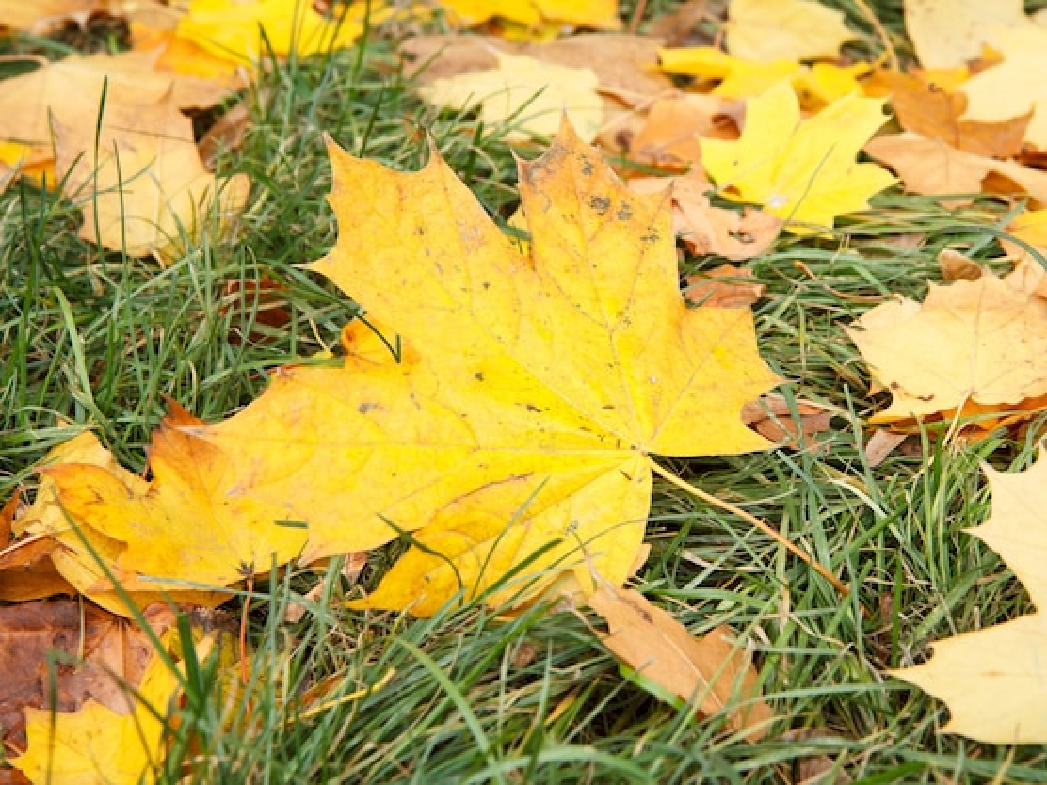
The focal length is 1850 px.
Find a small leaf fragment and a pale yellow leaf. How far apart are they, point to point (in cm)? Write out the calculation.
Small leaf fragment: pixel (684, 659), depth ~ 49.3 cm
Pale yellow leaf: pixel (972, 351), depth ~ 58.0 cm
Offset across the image ~ 12.7 cm
Depth offset = 58.0 - 49.3 = 8.7 cm
Distance = sqrt(offset across the image**2 + depth offset**2) = sqrt(12.7**2 + 8.7**2) = 15.4 cm
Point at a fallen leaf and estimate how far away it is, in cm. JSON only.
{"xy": [494, 379], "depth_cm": 52.3}
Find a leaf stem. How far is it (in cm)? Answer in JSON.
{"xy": [754, 524], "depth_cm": 53.6}
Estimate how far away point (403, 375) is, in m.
0.515
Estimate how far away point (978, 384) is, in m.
0.571
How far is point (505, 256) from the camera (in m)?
0.530
